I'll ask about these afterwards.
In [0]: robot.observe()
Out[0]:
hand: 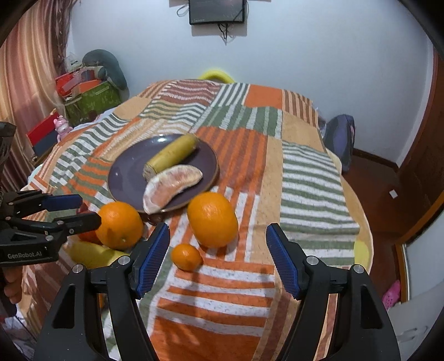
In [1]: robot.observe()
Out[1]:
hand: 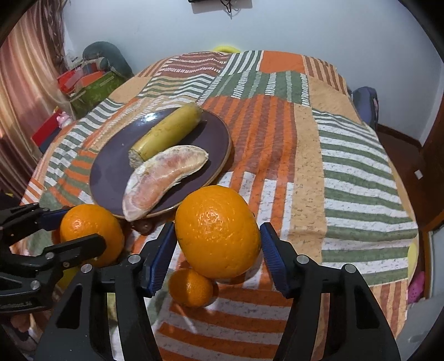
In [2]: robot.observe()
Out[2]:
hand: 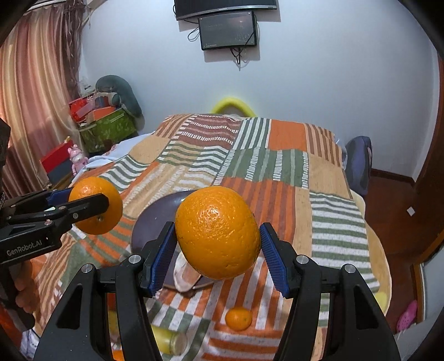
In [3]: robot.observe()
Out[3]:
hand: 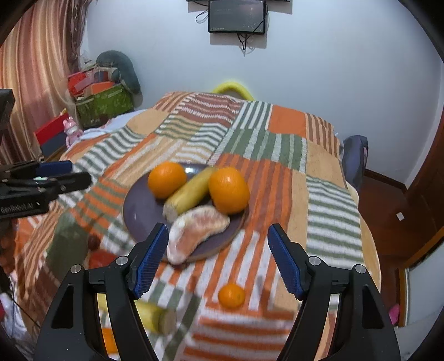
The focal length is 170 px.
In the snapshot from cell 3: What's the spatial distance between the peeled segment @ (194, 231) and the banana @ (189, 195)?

It comes to 54 millimeters.

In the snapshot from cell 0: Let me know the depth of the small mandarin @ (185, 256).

Its depth is about 171 millimeters.

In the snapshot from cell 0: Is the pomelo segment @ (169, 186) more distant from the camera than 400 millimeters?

no

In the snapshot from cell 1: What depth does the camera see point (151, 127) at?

I'd estimate 244 millimeters.

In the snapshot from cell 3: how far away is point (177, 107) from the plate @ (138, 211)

~392 millimeters

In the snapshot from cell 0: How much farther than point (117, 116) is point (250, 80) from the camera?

Roughly 686 millimeters.

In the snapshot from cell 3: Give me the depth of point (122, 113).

Depth: 1346 millimeters.

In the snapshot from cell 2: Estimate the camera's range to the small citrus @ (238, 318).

It's roughly 156 millimeters from the lens.

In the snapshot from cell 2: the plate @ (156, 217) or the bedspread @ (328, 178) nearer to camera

The plate sits closer.

